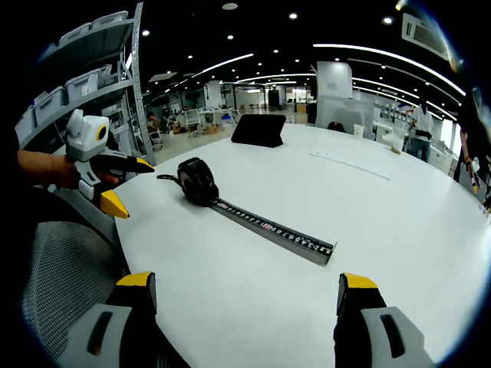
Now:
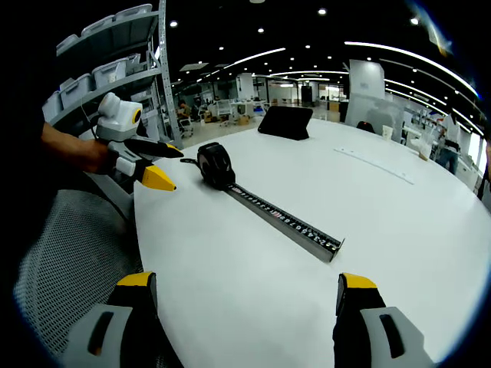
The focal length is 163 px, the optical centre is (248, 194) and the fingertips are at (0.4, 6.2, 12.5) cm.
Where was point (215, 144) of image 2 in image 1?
[195, 159]
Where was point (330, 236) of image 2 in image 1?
[323, 241]
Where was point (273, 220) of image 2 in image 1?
[264, 232]
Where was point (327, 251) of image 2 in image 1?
[322, 255]
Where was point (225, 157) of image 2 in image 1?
[208, 173]
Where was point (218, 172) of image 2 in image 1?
[201, 188]
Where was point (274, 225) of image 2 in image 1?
[265, 237]
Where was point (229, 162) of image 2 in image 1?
[212, 178]
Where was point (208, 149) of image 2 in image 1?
[189, 165]
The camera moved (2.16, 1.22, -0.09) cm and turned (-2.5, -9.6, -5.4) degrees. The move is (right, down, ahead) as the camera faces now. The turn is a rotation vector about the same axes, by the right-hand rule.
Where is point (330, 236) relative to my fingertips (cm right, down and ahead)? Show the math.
In image 1: (323, 241)
Lens distortion: too large to triangulate
Depth ≈ 18.0 cm
Right of the camera ≈ 10.3 cm
Down from the camera ≈ 5.2 cm
Offset = (right, down, depth) - fingertips = (10.3, 5.2, 18.0) - (0.4, 6.2, 12.5) = (9.9, -1.0, 5.5) cm
Between the fingers? no
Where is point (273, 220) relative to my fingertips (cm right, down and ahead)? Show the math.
In image 1: (264, 232)
Lens distortion: small
Corrected for the turn = (264, 232) rotated by (2.5, 9.6, 5.4) degrees = (289, 228)
Shift in x = 289 - 273 = 16 px
Pixels from centre = 289 - 248 = 41 px
Depth = (focal length × move right - pixels from centre × move ahead) / shift = (163 × 2.16 - 41 × (-0.09)) / 16 = (352.08 - (-3.69)) / 16 = 355.77 / 16 = 22.2 cm
Right of the camera = (x - centre x) × depth / focal length = (273 - 248) × 22.2 / 163 = 3.4 cm
Down from the camera = (y - centre y) × depth / focal length = (220 - 194) × 22.2 / 163 = 3.5 cm
Offset = (right, down, depth) - fingertips = (3.4, 3.5, 22.2) - (0.4, 6.2, 12.5) = (3.0, -2.7, 9.7) cm
Between the fingers? no
